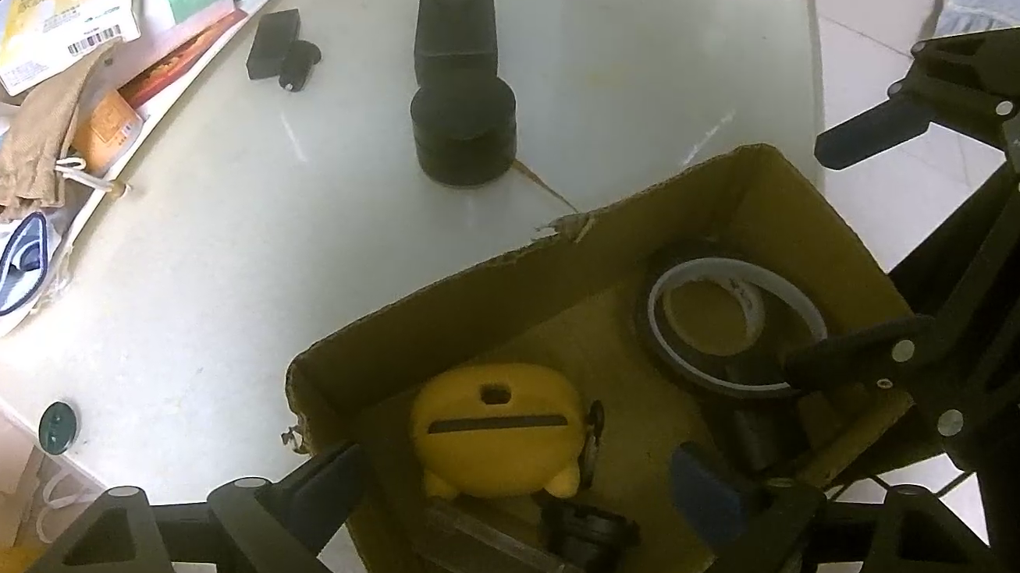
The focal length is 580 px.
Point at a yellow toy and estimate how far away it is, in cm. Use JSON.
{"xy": [496, 438], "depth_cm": 21.7}
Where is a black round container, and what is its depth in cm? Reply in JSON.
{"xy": [463, 130], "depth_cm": 28.9}
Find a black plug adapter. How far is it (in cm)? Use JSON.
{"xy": [455, 33], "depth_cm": 34.9}
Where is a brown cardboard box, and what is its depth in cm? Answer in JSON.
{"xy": [492, 282], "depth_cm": 22.4}
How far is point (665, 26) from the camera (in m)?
0.41
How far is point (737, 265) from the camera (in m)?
0.27
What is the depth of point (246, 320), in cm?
28.5
